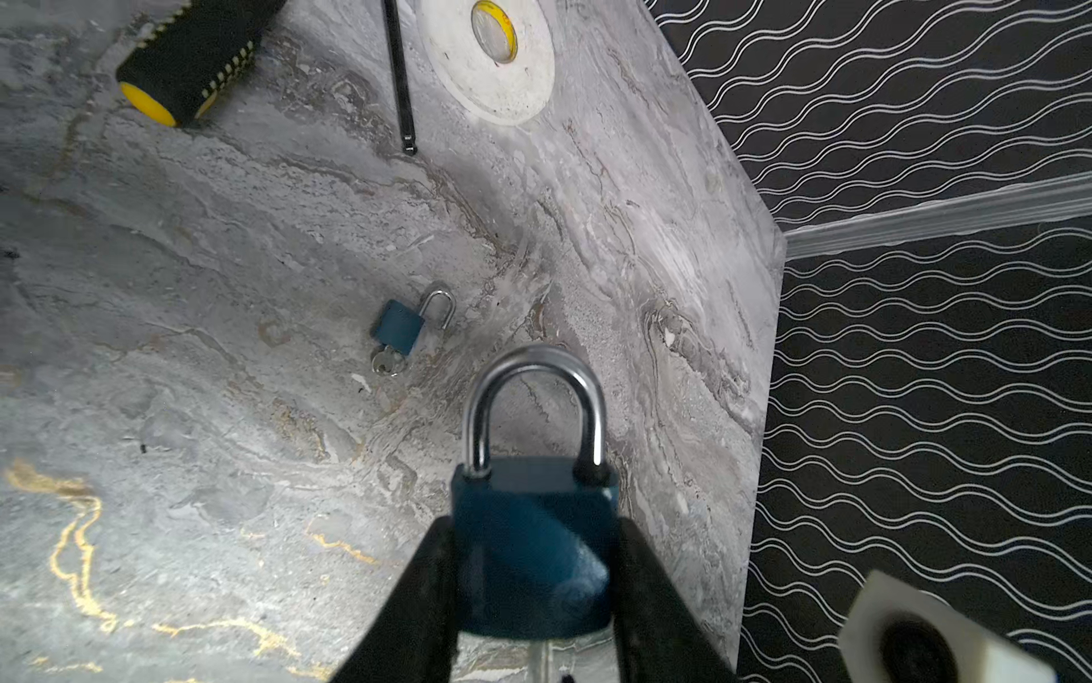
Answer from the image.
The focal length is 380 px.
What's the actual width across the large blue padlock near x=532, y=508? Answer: Around 3.5 cm.
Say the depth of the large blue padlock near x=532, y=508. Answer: Around 7.9 cm.
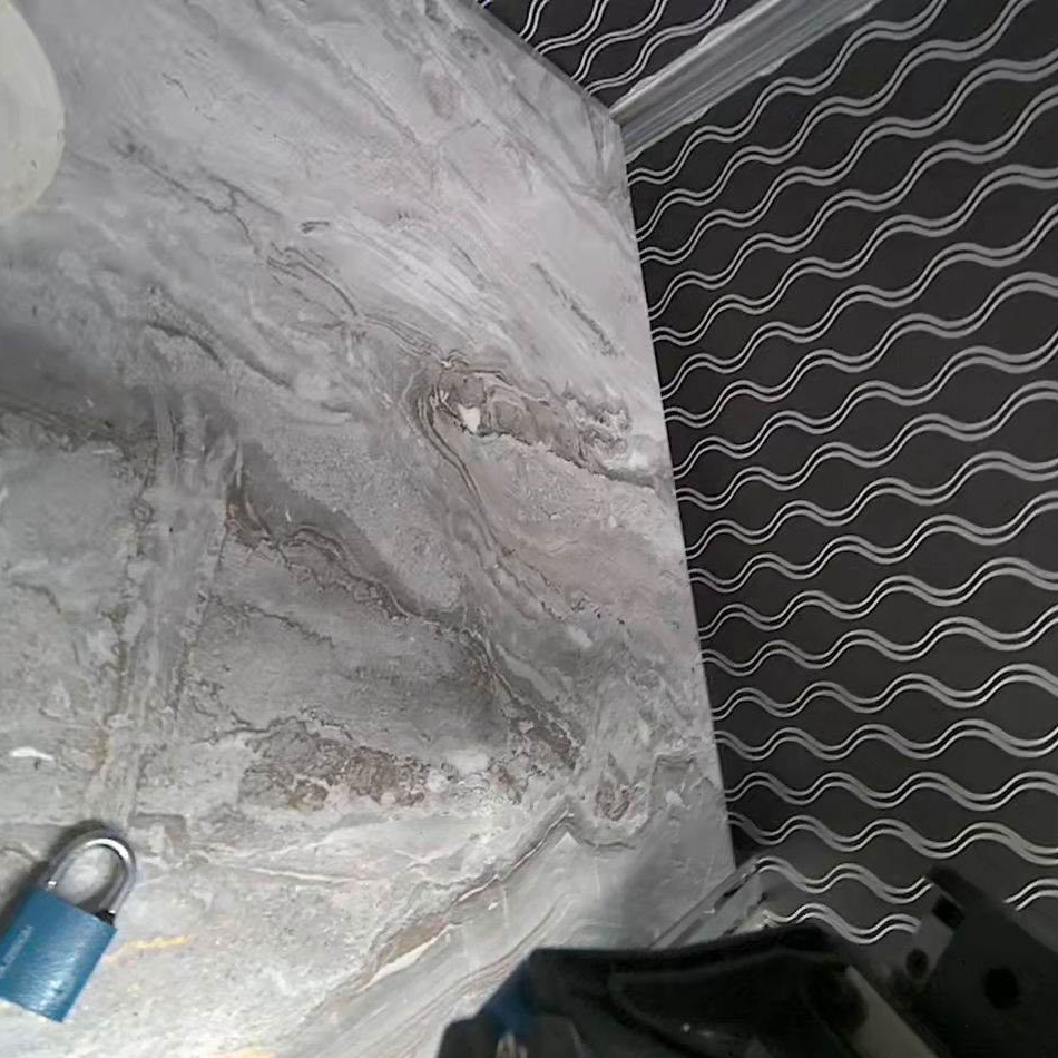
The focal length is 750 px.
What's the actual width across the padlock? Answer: Around 3.4 cm.
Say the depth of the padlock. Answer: Around 27.4 cm.
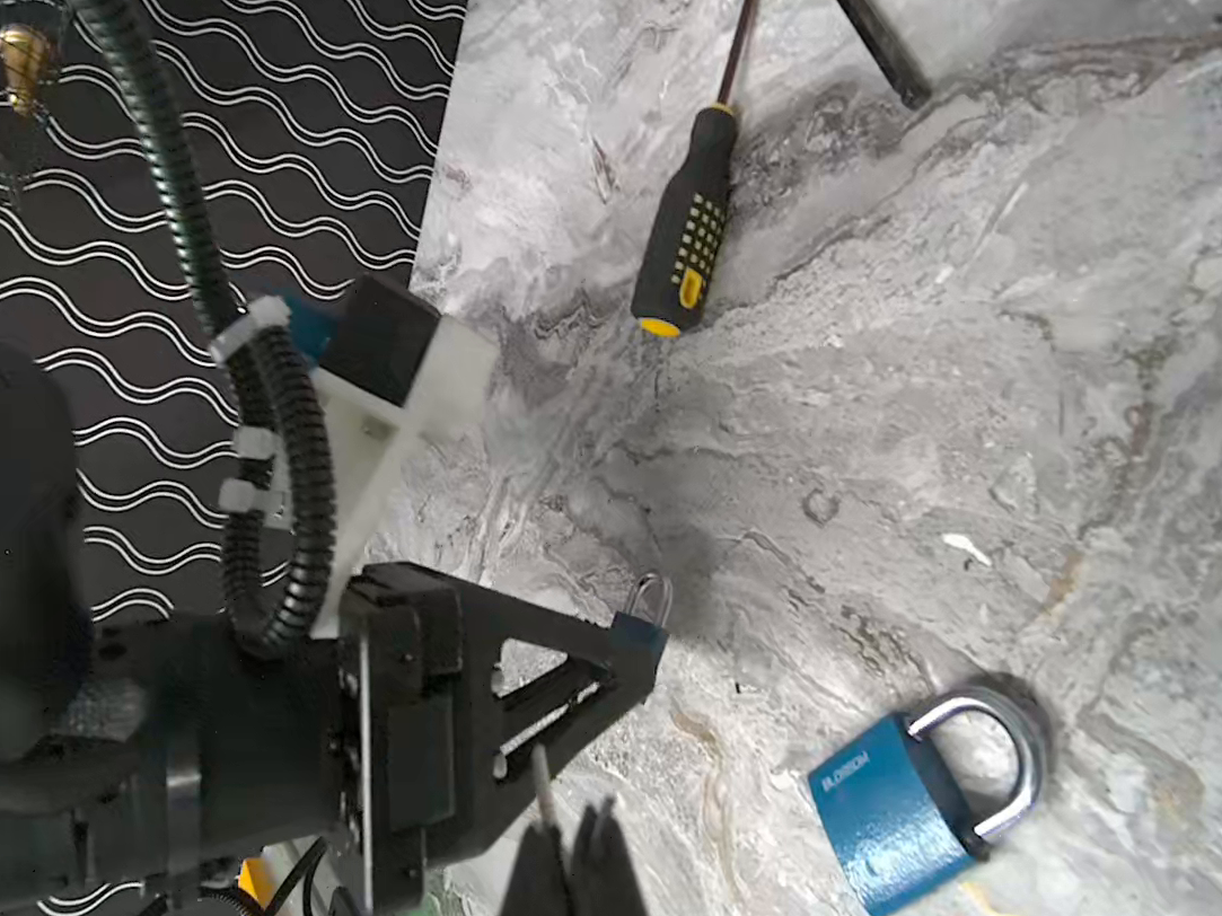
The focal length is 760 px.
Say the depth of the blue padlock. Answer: Around 19.2 cm.
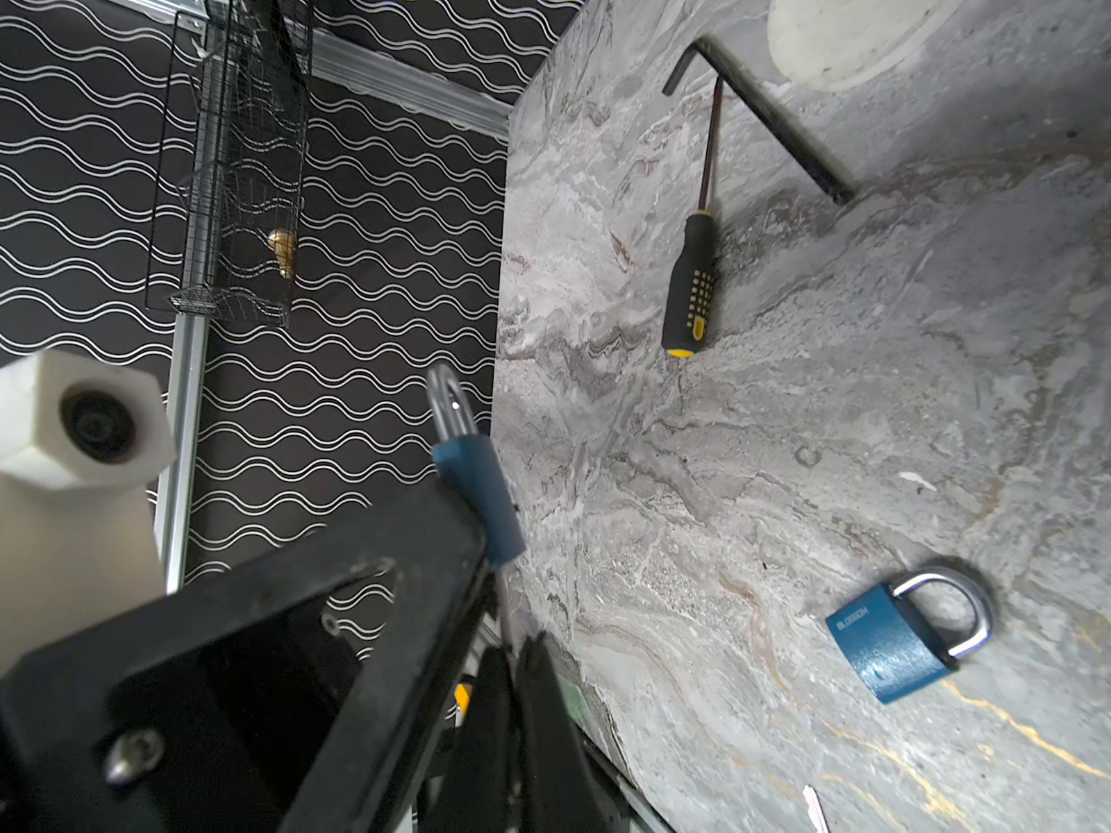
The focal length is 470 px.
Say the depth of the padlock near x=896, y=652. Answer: Around 20.1 cm.
